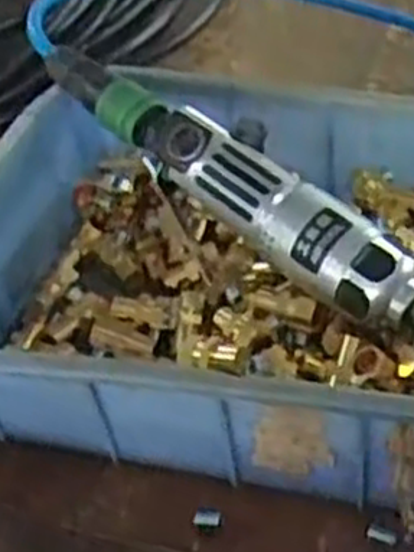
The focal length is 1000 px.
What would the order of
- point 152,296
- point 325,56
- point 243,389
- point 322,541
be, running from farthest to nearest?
point 325,56
point 152,296
point 322,541
point 243,389

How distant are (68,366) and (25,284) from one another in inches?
4.80

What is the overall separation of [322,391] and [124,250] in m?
0.197

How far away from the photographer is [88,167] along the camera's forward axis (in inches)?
22.49

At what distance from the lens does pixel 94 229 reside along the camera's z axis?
1.803ft

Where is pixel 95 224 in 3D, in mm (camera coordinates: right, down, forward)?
(-60, -28, 553)

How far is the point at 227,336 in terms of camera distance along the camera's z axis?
457 millimetres

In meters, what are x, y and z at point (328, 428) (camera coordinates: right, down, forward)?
(0.047, 0.060, 0.389)

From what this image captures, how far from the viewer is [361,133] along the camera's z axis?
51.8 cm

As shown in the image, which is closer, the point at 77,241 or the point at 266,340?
the point at 266,340

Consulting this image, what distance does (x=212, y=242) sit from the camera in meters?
0.518

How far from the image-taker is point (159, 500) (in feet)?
1.457

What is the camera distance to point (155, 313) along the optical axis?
49.4 cm

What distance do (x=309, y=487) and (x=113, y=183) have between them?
21.6 centimetres

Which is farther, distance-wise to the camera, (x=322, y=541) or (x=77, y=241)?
(x=77, y=241)

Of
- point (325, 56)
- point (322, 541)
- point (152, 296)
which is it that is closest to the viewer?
point (322, 541)

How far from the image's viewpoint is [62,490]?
0.457 m

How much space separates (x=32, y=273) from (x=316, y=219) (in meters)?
0.159

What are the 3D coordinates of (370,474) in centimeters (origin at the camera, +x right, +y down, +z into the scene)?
(6.7, 8.2, 40.8)

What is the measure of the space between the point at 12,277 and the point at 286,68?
30.6 centimetres

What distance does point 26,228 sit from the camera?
52.0cm

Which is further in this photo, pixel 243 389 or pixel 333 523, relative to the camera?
pixel 333 523

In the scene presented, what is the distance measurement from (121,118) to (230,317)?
0.116 meters
